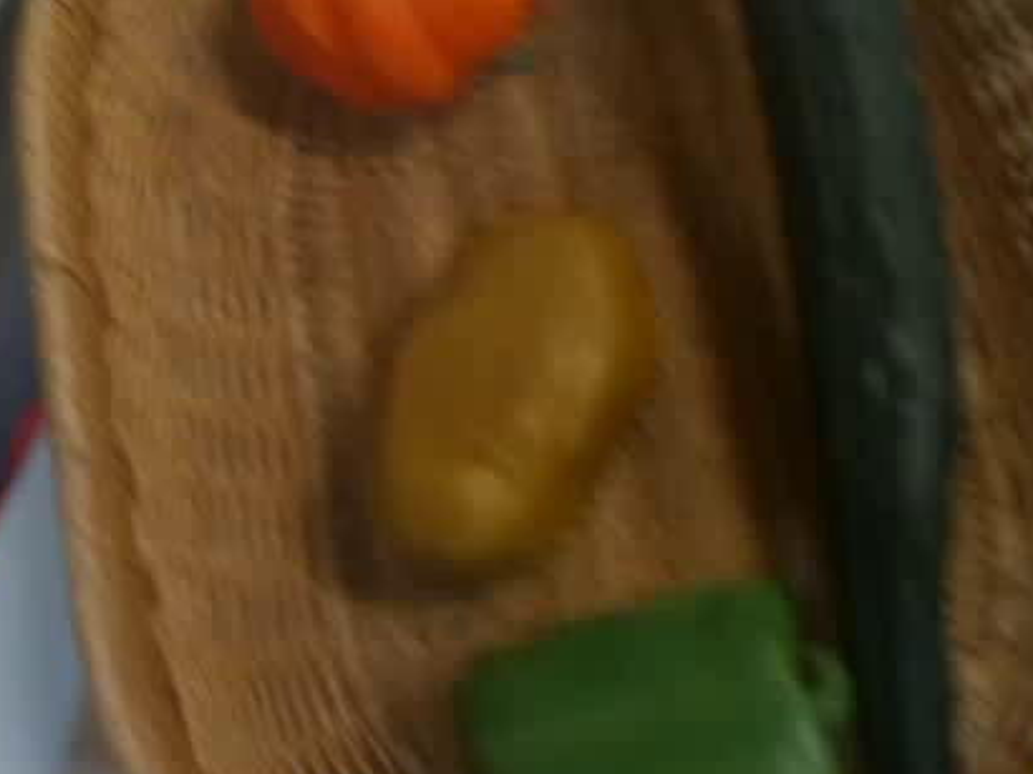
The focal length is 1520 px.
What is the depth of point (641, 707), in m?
0.316
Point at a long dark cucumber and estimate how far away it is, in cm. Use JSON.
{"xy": [867, 334], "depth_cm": 33.0}
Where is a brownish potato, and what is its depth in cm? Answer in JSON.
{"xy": [512, 397], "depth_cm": 32.5}
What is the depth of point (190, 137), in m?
0.388
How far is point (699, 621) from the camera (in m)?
0.322
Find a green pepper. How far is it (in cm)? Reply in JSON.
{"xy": [666, 750], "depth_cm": 31.3}
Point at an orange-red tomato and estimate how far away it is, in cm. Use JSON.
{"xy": [394, 16], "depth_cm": 36.5}
